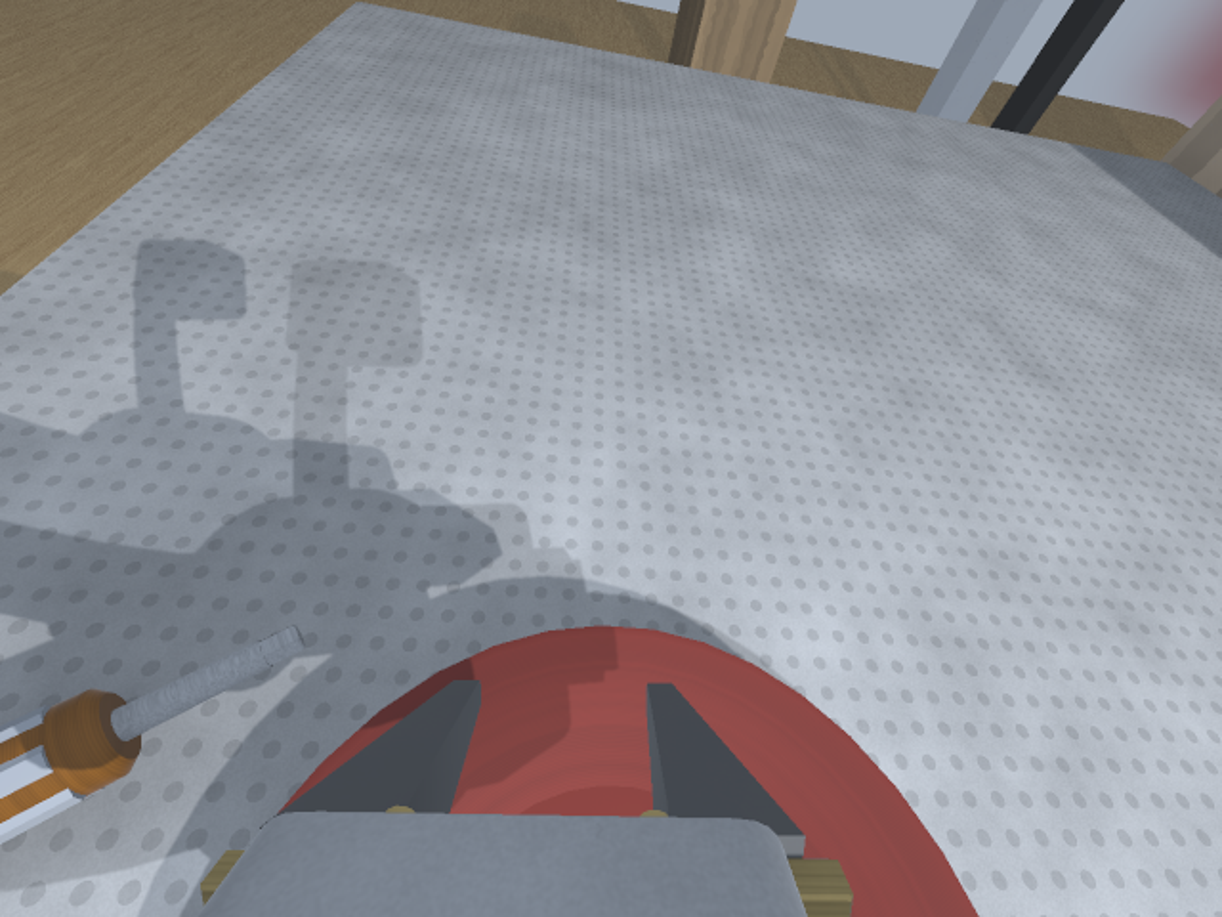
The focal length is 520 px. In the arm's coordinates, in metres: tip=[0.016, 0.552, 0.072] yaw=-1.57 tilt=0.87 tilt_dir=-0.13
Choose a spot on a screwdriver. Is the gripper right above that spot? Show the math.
Screwdriver: pixel (105, 734)
Where the gripper would land if lowered vertically: (550, 730)
Offset right in the image: about -0.118 m
Offset up in the image: about -0.007 m
Image right, in the arm's axes = (cos(yaw), sin(yaw)) = (cos(-1.57), sin(-1.57)) = (0.001, -1.000)
Image up, in the arm's axes = (-sin(yaw), cos(yaw)) = (1.000, 0.001)
Move = offset right * image right + offset up * image up = -0.118 * (0.001, -1.000) + (-0.007) * (1.000, 0.001) = (-0.007, 0.118) m
Goal = tip + move = (0.016, 0.552) + (-0.007, 0.118) = (0.009, 0.670) m
Distance to move = sqrt((-0.007)^2 + 0.118^2) = 0.118 m
Lined up (within 0.02 m)? 0.118 >= 0.02, so no
